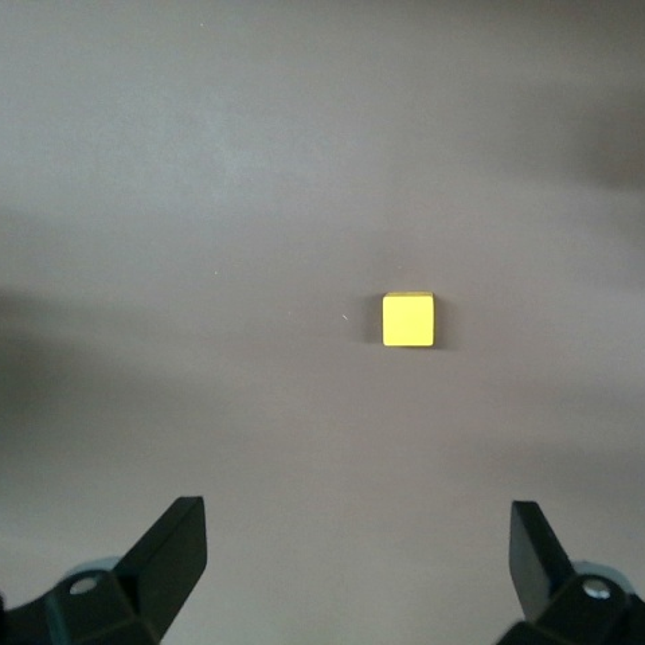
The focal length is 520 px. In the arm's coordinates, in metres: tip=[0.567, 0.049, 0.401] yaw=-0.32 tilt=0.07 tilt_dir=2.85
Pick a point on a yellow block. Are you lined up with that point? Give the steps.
Yellow block: at (410, 323)
Where the gripper would land: (407, 341)
Error right in the image ~ 0.003 m
Error up in the image ~ 0.019 m
Image right, in the arm's axes = (cos(yaw), sin(yaw)) = (cos(-0.32), sin(-0.32)) = (0.949, -0.315)
Image up, in the arm's axes = (-sin(yaw), cos(yaw)) = (0.315, 0.949)
Move = error right * image right + error up * image up = 0.003 * (0.949, -0.315) + 0.019 * (0.315, 0.949) = (0.009, 0.017) m
New position = tip + move = (0.567, 0.049) + (0.009, 0.017) = (0.576, 0.066) m
Length of the move = sqrt(0.009**2 + 0.017**2) = 0.019 m
Lined up (within 0.02 m)? 0.019 < 0.02, so yes
